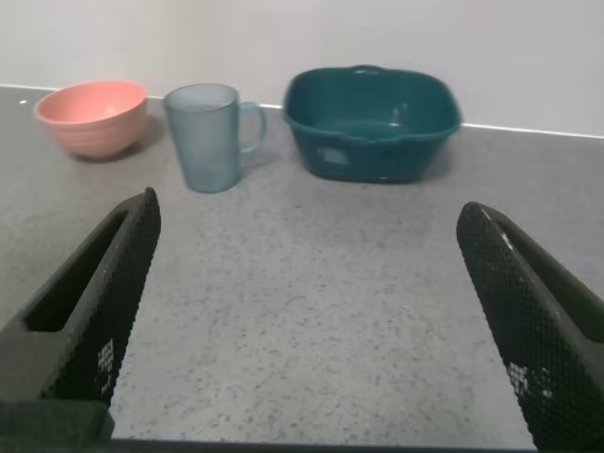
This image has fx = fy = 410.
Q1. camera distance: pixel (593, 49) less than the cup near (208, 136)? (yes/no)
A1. no

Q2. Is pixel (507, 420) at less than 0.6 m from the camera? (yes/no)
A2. yes

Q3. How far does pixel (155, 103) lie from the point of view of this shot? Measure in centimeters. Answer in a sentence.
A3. Pixel (155, 103) sits 71.2 cm from the camera.

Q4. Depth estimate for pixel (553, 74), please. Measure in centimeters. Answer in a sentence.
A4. From the lens, pixel (553, 74) is about 58.1 cm away.

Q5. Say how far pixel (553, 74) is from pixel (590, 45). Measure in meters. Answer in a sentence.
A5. Measured in 3D, the distance from pixel (553, 74) to pixel (590, 45) is 0.049 m.

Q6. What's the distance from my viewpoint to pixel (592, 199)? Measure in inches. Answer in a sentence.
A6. From the viewpoint of this photo, pixel (592, 199) is 19.7 in away.

